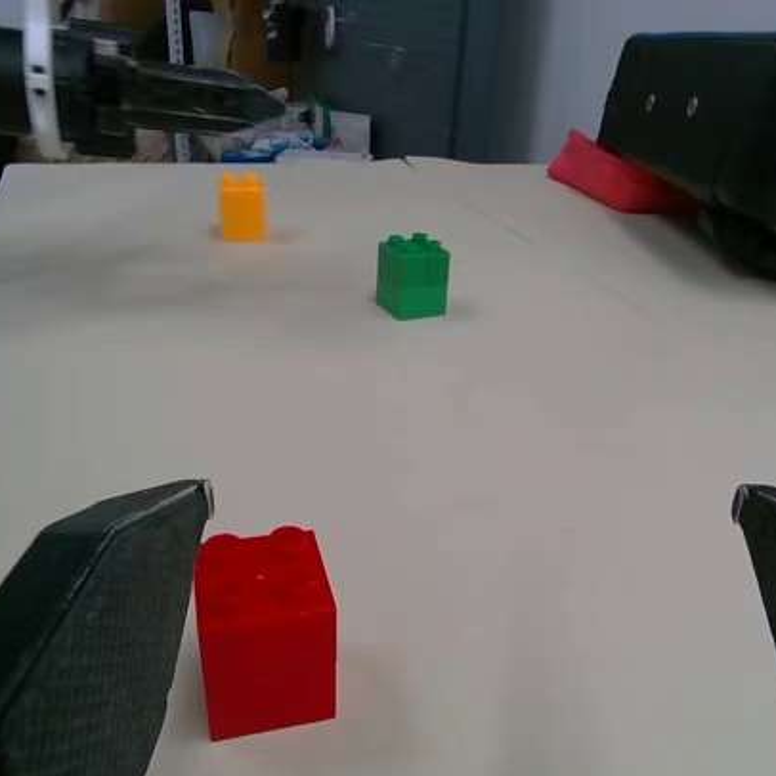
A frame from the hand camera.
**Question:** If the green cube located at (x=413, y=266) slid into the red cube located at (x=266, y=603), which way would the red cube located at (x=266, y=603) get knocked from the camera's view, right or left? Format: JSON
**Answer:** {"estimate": "left"}

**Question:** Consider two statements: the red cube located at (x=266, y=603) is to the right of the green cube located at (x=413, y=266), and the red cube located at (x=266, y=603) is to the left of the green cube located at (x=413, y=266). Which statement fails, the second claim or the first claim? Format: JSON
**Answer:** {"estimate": "the first claim"}

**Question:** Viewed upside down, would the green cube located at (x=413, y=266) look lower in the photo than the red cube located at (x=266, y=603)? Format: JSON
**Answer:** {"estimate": "yes"}

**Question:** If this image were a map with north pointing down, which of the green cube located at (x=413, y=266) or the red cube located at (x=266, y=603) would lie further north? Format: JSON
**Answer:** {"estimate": "the red cube"}

